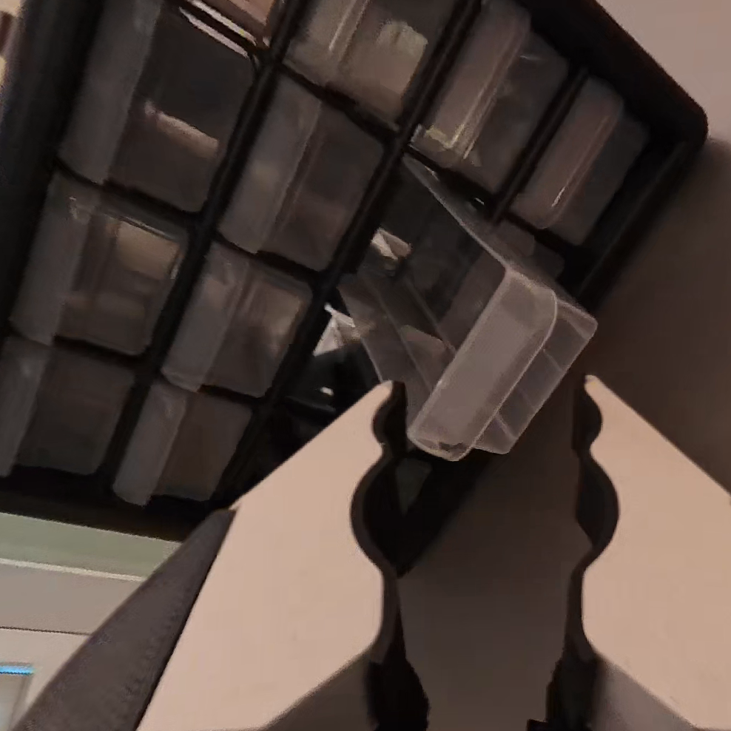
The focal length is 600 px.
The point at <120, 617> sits 0.081 meters from the camera.
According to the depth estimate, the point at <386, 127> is 0.224 meters from the camera.
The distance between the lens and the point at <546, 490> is 0.249 meters.
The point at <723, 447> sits 0.176 meters from the camera.
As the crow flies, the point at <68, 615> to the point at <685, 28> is 3.716 meters.
